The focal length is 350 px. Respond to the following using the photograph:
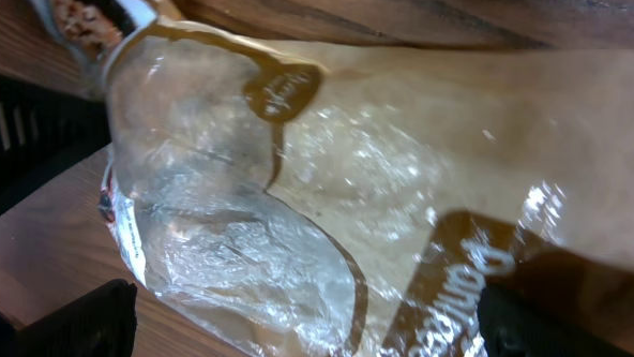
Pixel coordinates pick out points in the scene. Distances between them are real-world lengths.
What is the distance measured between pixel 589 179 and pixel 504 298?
4.6 cm

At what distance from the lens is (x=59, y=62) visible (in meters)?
0.18

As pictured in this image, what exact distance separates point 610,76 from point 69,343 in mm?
142

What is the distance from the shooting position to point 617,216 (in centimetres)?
9.9

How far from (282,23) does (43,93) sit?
0.09m

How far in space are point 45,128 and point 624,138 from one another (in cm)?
19.2

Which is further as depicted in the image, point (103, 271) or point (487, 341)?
point (103, 271)

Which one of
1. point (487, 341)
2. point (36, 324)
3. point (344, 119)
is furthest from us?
point (344, 119)

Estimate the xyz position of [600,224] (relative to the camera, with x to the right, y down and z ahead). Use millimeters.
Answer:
(83, 13, 101)

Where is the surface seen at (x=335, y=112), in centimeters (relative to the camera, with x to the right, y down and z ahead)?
(0.6, -2.2, 11.7)

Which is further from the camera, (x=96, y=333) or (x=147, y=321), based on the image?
(x=147, y=321)

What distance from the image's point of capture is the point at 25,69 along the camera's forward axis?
0.650 ft

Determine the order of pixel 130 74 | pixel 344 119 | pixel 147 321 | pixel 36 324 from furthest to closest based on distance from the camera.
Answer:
pixel 147 321 > pixel 130 74 > pixel 344 119 > pixel 36 324

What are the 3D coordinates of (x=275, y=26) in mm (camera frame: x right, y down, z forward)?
(-15, -55, 123)

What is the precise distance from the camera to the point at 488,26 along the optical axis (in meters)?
0.10

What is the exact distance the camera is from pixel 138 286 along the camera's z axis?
225 millimetres

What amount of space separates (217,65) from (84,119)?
0.215 feet

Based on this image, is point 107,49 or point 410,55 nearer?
point 410,55

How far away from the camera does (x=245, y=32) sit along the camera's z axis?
5.09 inches

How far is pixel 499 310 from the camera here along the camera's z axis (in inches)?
3.40

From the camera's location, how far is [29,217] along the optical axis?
26.0 cm

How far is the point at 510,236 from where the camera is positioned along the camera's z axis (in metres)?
0.11
